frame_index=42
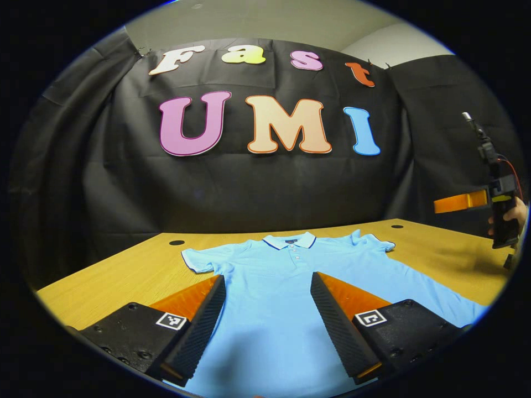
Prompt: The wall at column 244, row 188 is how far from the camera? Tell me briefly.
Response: Depth: 658 mm.

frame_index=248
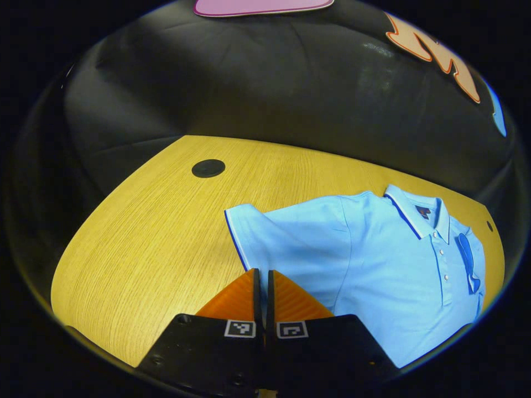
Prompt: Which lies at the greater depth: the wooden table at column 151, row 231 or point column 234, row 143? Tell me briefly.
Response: Point column 234, row 143 sits farther back.

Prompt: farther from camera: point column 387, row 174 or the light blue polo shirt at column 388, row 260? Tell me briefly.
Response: I'd go with point column 387, row 174.

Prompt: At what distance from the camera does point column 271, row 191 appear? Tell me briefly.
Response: Looks like 252 mm.

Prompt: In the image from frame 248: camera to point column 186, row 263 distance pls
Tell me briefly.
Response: I'd estimate 158 mm.

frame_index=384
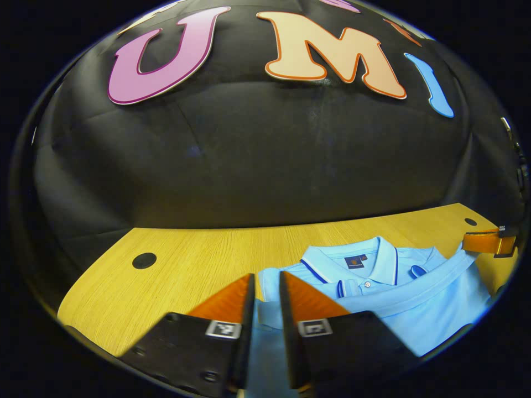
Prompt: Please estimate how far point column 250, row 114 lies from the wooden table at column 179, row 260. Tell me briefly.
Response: Around 323 mm, point to point.

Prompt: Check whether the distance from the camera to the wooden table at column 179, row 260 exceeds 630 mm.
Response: No

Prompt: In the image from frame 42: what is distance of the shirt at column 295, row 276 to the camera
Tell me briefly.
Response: 284 mm from the camera.

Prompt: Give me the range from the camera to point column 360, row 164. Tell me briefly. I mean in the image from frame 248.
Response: Somewhere near 337 mm.

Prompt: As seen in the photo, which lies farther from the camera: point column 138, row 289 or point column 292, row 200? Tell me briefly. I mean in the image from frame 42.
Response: Point column 292, row 200.

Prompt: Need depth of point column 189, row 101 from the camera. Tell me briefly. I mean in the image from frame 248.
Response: The depth is 297 mm.

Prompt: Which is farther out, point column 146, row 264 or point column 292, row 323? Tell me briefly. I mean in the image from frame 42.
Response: Point column 146, row 264 lies farther out.

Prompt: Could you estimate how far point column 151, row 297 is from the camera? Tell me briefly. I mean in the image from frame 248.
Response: 121 mm or so.

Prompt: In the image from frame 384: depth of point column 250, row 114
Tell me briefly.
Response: About 285 mm.

